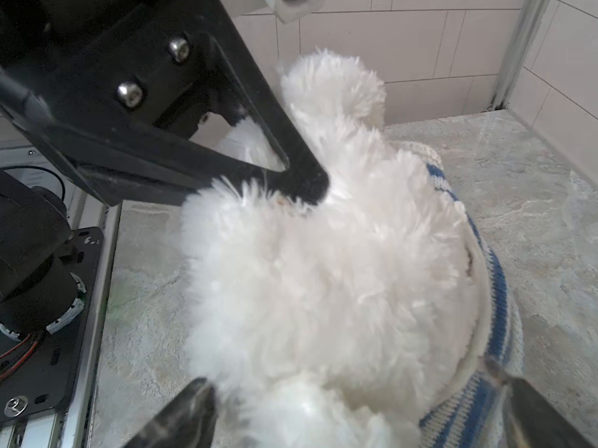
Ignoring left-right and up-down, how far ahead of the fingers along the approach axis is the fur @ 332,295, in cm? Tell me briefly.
Still 0.9 centimetres.
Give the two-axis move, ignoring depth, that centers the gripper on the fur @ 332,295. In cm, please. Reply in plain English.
0.4 centimetres to the left and 2.6 centimetres up in the gripper frame.
